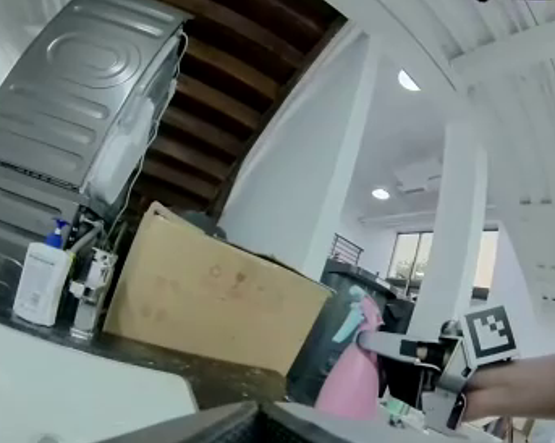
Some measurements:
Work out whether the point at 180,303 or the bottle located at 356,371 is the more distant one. The point at 180,303.
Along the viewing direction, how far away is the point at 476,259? 126.8 cm.
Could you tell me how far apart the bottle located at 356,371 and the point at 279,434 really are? 25.5 cm.
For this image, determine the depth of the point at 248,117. 198.3 cm.
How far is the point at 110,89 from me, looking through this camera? 71.9 cm.
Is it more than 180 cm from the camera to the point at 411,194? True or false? True.
